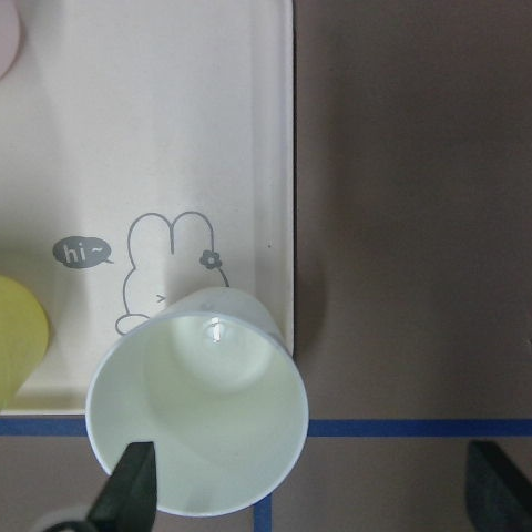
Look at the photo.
Which way is the cup located at (203, 382) from the fingertips, left or right, and how far?
[a] 5.1 centimetres left [b] 5.1 centimetres right
[a] 5.1 centimetres left
How far are the pincers' tips from the small dark speech bubble?
[a] 7.5 centimetres [b] 3.5 centimetres [c] 33.4 centimetres [d] 15.8 centimetres
[d] 15.8 centimetres
How much further along its pointing direction must the tool tip go to reach the level of the line-drawn bunny?
[a] 9.9 centimetres [b] 4.9 centimetres
[a] 9.9 centimetres
How far must you still advance to be level with the cup located at (203, 382)?
[a] 10.5 centimetres [b] 5.2 centimetres
[a] 10.5 centimetres
Which direction and how far sideways to align the fingertips with the line-drawn bunny?
[a] 6.4 centimetres left [b] 6.4 centimetres right
[a] 6.4 centimetres left
